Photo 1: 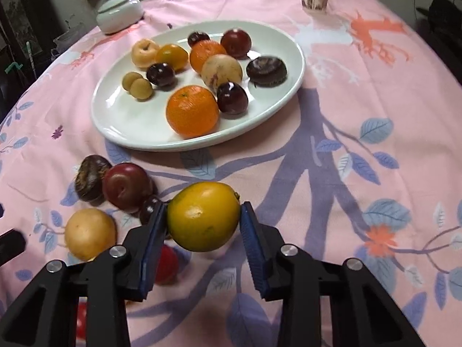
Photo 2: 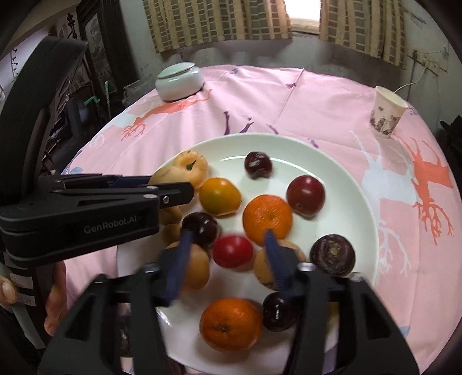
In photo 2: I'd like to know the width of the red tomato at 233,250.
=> The red tomato at 233,250: about 1.3 in.
